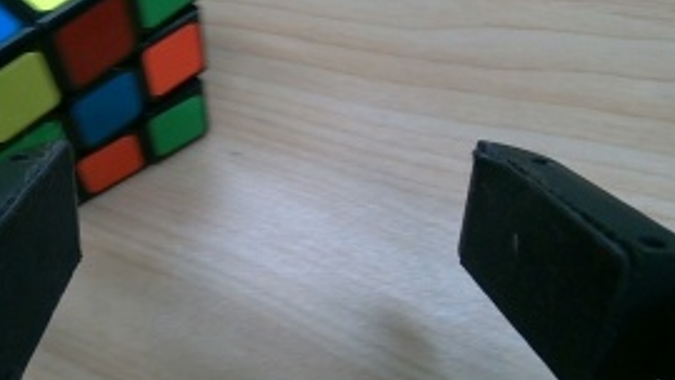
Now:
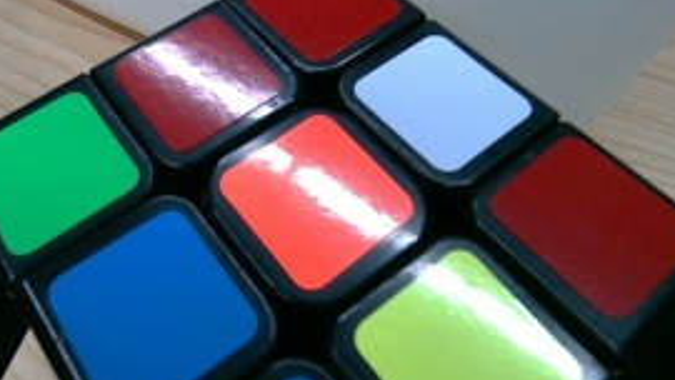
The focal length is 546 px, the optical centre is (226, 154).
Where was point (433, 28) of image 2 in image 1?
moved
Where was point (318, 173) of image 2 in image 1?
out of view
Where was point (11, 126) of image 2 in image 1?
moved
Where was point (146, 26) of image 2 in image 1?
out of view
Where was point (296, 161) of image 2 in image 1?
out of view
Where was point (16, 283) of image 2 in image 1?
on the gripper
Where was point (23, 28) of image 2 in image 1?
out of view
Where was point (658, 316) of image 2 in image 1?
on the gripper
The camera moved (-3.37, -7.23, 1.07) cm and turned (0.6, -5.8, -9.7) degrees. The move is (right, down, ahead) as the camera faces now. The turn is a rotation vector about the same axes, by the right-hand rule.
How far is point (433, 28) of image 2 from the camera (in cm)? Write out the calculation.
Same point in image 1: it moved, so can't triangulate
Estimated depth ≈ 8.2 cm
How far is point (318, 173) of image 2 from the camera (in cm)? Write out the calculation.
Same point in image 1: out of view, so can't triangulate
Estimated depth ≈ 7.1 cm
